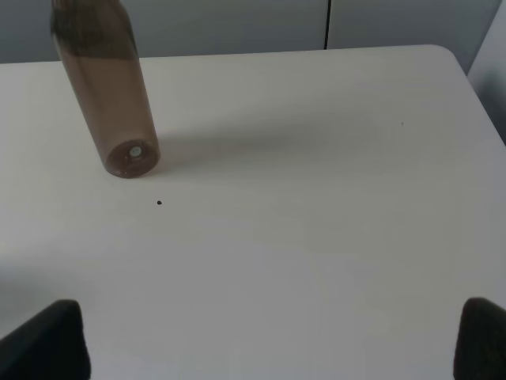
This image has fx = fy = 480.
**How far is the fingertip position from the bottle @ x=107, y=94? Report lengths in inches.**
about 14.2 inches

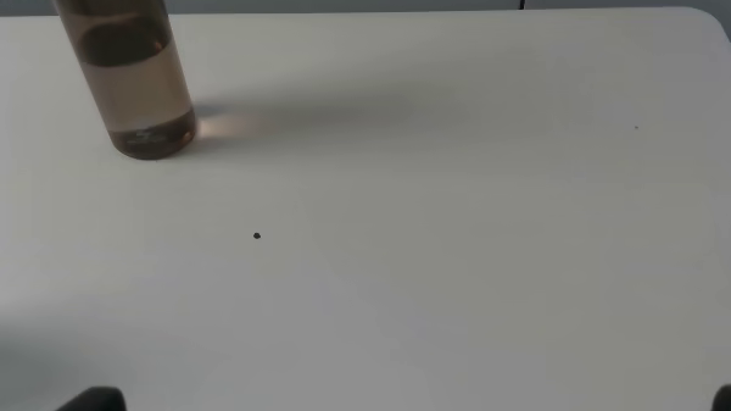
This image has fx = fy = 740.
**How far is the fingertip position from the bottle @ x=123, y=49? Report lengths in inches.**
about 16.5 inches

